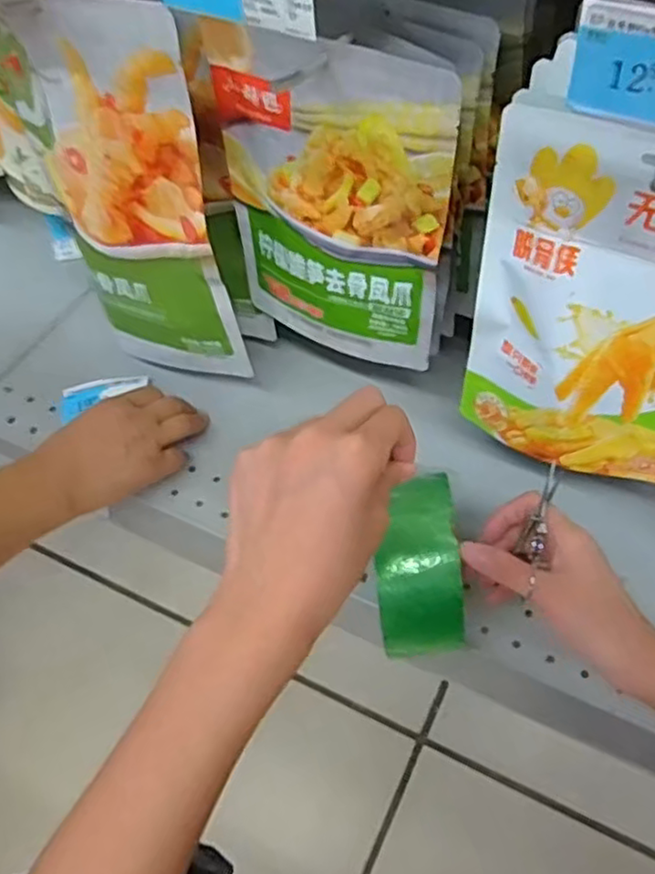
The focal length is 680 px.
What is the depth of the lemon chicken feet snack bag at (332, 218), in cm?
48.5
